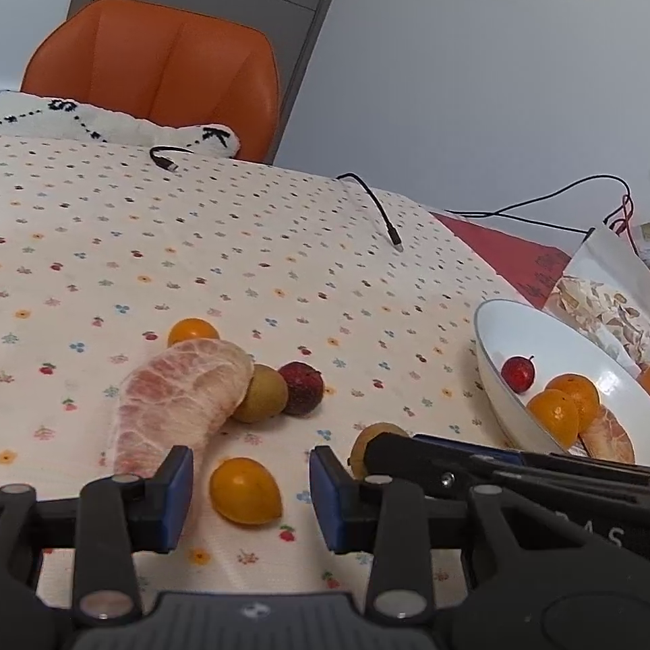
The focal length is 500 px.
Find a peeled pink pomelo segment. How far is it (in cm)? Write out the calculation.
Location: (183, 394)
Edges: (125, 378), (213, 434)
Apparent span = sqrt((213 - 125)^2 + (434 - 378)^2) = 104 px
Real span ≈ 4.0 cm
Distance = focal length * real span / apparent span = 500 * 4.0 / 104 = 19.2 cm
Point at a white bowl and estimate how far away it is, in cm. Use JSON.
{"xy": [508, 328], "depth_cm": 34.2}
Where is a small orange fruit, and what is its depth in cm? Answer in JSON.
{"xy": [557, 412], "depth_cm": 24.3}
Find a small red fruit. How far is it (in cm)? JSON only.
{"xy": [520, 373], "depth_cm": 30.4}
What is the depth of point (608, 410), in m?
0.292
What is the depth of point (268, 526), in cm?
18.1
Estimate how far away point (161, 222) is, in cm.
35.6
